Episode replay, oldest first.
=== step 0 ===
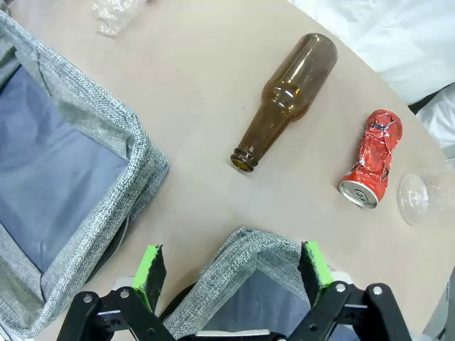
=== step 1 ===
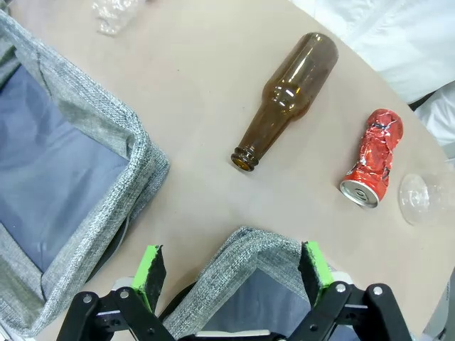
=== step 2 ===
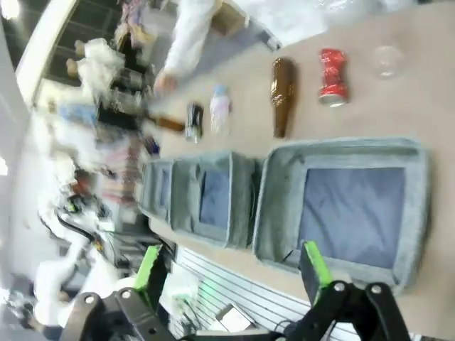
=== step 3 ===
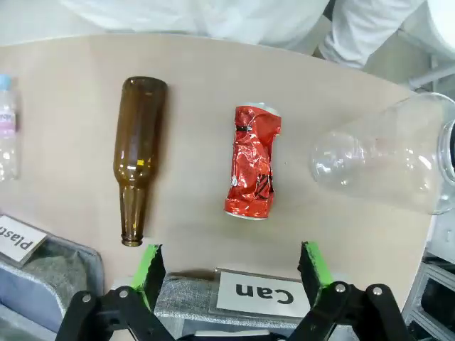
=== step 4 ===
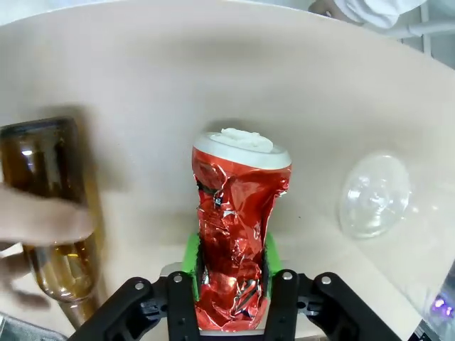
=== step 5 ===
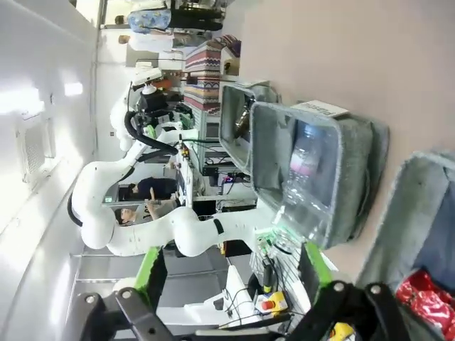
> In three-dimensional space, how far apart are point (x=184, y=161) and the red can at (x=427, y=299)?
Roughly 259.6 centimeters
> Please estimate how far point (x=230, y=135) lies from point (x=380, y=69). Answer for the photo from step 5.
Roughly 61.9 centimeters
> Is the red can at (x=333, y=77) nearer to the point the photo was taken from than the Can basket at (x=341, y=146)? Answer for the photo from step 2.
No
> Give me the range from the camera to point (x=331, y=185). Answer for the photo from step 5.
Roughly 47.6 centimeters
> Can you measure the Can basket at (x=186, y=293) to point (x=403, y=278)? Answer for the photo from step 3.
Roughly 33.5 centimeters
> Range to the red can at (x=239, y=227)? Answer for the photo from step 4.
Roughly 12.5 centimeters
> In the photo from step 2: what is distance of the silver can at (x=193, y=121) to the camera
Roughly 88.1 centimeters
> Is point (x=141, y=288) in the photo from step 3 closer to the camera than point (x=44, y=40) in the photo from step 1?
Yes
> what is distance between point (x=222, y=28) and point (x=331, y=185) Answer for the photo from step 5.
Roughly 368.1 centimeters
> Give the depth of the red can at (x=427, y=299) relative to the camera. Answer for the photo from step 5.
Roughly 22.6 centimeters
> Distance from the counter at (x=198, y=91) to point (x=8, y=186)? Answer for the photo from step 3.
Roughly 35.2 centimeters
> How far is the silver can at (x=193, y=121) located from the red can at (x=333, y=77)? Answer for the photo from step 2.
Roughly 54.2 centimeters
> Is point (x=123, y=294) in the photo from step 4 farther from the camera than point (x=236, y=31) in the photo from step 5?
No
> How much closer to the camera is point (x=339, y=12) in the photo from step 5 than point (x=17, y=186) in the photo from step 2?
348.1 centimeters
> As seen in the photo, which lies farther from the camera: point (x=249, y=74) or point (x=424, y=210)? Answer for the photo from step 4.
Point (x=424, y=210)
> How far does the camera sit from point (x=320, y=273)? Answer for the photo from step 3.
Roughly 10.6 centimeters
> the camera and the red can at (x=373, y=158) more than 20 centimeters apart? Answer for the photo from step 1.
Yes
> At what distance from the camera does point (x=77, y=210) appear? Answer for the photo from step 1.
Roughly 23.8 centimeters
